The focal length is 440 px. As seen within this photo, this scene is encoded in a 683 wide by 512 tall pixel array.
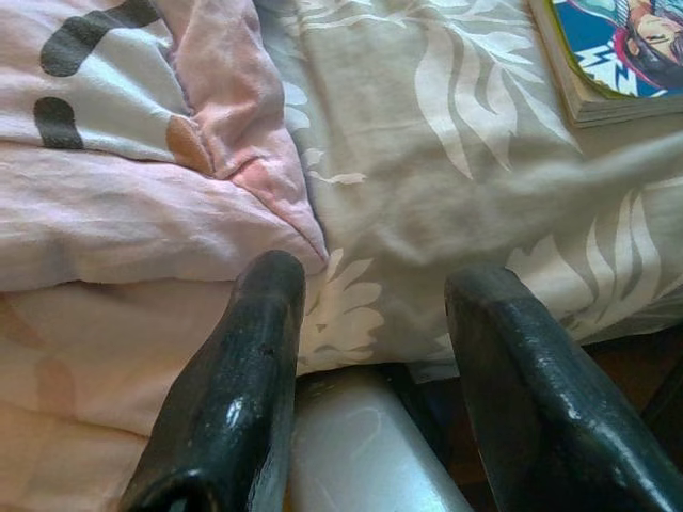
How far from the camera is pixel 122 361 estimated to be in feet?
0.508

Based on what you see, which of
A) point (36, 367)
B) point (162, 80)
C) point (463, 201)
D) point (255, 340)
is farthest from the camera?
point (463, 201)

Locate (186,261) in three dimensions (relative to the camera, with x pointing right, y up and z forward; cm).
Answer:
(-5.7, -0.2, 15.8)

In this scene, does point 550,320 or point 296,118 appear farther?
point 296,118

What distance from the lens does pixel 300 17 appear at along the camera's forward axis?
24.6 centimetres

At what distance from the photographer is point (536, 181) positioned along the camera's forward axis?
0.216m

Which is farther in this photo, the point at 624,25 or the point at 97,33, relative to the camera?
the point at 624,25

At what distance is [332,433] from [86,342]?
0.391 feet

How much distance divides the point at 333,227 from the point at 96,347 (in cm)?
11.0

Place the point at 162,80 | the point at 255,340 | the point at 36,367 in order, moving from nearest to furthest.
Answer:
the point at 255,340 → the point at 36,367 → the point at 162,80

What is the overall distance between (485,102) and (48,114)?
0.191 m

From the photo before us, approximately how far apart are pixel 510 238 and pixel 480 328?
150 millimetres

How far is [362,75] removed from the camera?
0.756ft

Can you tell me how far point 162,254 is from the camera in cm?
15.1

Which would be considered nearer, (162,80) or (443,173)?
(162,80)

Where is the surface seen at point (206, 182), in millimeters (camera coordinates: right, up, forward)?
(-53, 28, 167)

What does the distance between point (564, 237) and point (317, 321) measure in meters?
0.132

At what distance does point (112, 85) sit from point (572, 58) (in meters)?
0.215

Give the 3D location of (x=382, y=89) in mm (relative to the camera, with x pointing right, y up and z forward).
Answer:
(21, 88, 227)

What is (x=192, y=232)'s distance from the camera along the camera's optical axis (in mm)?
157

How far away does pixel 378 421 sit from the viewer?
212mm

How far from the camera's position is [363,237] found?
8.20 inches

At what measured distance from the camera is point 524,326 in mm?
69
